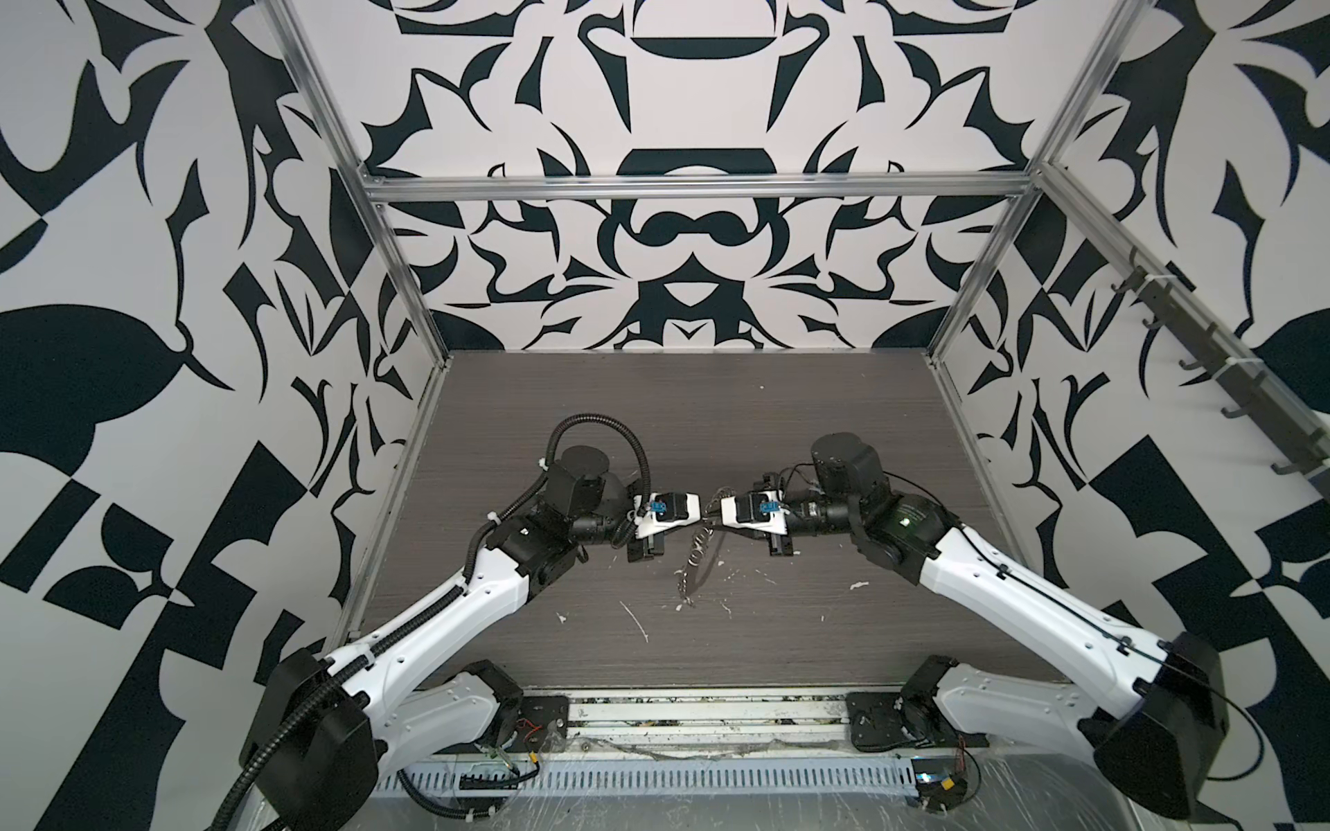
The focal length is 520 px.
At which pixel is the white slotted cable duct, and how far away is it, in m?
(655, 777), 0.717 m
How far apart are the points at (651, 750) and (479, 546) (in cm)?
42.5
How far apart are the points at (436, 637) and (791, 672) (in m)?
0.559
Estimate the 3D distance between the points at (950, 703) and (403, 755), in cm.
60.7
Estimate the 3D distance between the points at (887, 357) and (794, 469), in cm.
76.0
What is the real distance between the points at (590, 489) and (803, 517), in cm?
25.2
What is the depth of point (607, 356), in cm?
122.6
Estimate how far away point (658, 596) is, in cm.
87.3
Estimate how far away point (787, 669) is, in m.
0.807
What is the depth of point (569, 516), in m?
0.590
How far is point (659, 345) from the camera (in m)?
1.258
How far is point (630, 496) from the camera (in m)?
0.703
